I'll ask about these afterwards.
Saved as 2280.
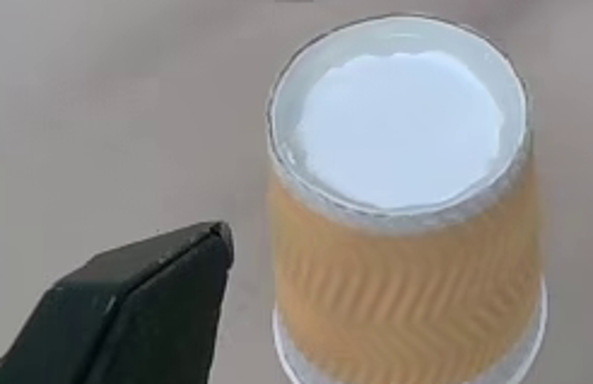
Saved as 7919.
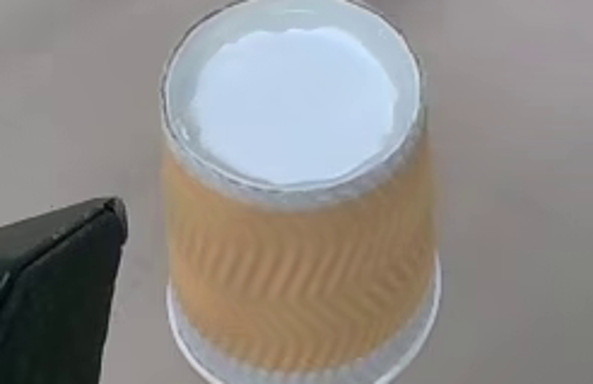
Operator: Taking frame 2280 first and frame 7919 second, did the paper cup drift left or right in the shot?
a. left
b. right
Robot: a
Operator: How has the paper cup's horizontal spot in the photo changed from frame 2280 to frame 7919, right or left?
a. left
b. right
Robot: a
